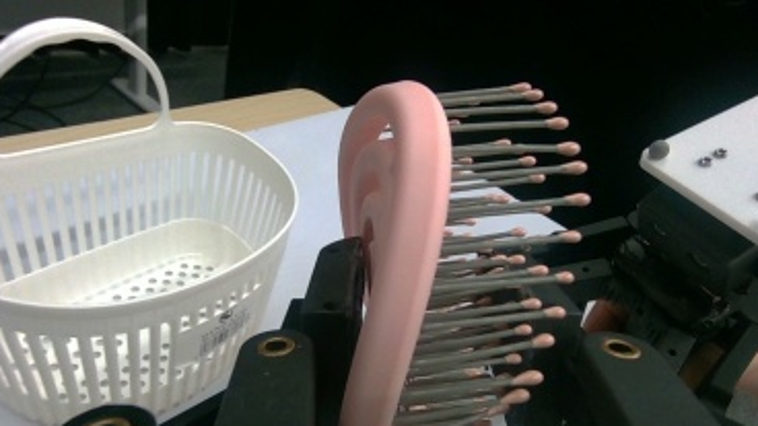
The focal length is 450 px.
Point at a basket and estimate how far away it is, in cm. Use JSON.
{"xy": [116, 231], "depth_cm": 26.3}
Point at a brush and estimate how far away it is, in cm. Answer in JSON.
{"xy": [427, 163], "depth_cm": 6.5}
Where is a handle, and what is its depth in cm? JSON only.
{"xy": [58, 29], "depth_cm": 18.2}
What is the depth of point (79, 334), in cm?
16.2
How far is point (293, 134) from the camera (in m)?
0.503
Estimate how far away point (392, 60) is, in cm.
138.4
